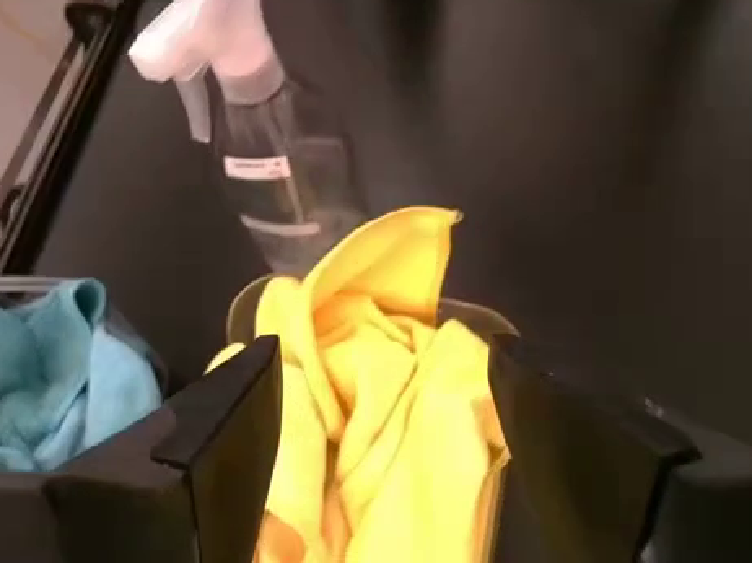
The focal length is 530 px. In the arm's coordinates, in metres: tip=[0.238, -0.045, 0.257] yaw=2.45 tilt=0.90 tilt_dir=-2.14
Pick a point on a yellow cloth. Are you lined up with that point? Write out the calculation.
Yellow cloth: pixel (380, 383)
Going straight down, the gripper lands at: (416, 494)
Error right in the picture ≈ -0.014 m
Error up in the picture ≈ 0.055 m
Picture right, in the arm's axes = (cos(yaw), sin(yaw)) = (cos(2.45), sin(2.45)) = (-0.770, 0.638)
Picture up, in the arm's axes = (-sin(yaw), cos(yaw)) = (-0.638, -0.770)
Move = error right · picture right + error up · picture up = -0.014 · (-0.770, 0.638) + 0.055 · (-0.638, -0.770) = (-0.024, -0.051) m
Target = tip + move = (0.238, -0.045) + (-0.024, -0.051) = (0.214, -0.096) m
Distance to move = √((-0.024)² + (-0.051)²) = 0.056 m
Lined up (within 0.02 m)? 0.056 ≥ 0.02, so no
